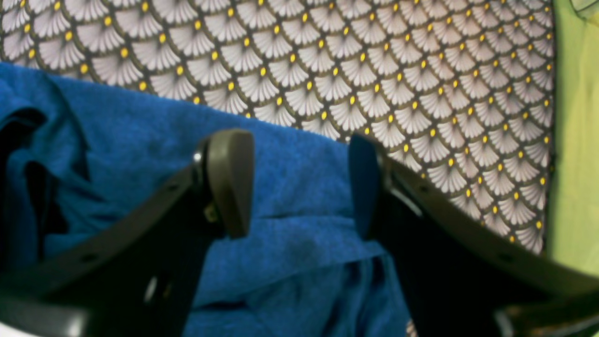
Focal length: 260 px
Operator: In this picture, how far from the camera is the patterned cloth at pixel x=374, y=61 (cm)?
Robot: 21.8 cm
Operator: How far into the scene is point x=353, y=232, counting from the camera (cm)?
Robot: 18.5 cm
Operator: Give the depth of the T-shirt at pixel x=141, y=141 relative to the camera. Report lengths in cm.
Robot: 16.1 cm
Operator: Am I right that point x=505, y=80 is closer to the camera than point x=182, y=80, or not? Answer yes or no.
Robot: no
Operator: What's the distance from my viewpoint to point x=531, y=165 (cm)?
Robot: 23.8 cm
